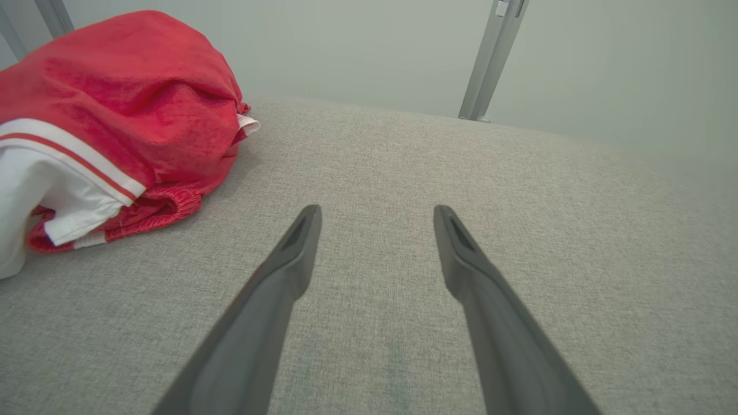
The range from the camera to point <454, 351> is 15.6 cm.
The distance from point <105, 216> to point <351, 231> is 15.3 cm.
The distance between the lens and point <230, 139> is 20.3 cm.
